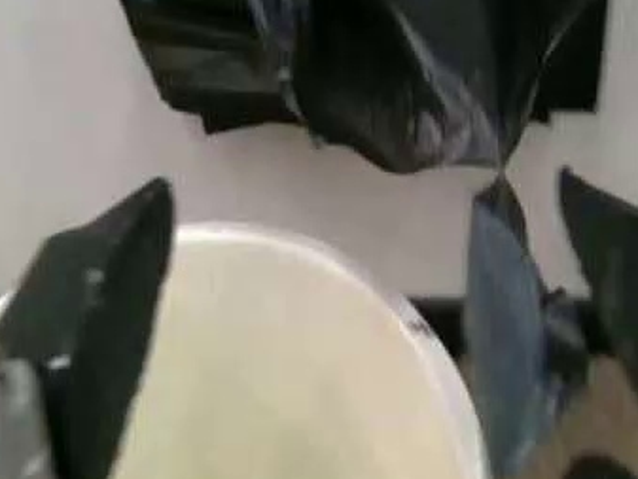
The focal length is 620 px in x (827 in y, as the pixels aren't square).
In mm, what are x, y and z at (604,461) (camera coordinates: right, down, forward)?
(238, 138, 517)

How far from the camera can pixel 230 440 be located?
13.95 inches

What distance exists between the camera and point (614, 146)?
495mm

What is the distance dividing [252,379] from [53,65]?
12.47 inches

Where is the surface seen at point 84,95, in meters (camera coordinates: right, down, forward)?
(-0.208, -0.095, 0.533)

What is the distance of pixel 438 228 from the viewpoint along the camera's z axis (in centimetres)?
55.3

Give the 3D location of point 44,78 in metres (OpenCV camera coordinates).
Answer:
(-0.242, -0.106, 0.530)

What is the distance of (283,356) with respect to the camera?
330 millimetres

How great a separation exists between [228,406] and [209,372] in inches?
0.75

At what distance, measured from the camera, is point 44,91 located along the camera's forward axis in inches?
21.08

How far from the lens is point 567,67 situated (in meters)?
0.423

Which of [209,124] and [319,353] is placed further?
[209,124]

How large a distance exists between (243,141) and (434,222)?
178 millimetres

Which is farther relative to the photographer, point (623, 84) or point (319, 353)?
point (623, 84)

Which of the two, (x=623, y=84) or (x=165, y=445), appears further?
(x=623, y=84)

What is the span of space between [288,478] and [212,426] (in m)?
0.048

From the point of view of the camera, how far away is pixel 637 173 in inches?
19.81

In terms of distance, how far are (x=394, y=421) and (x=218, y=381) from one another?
4.21 inches

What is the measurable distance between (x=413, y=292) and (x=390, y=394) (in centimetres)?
31.1

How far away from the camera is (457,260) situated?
1.868ft

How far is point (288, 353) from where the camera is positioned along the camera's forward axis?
32.8 centimetres
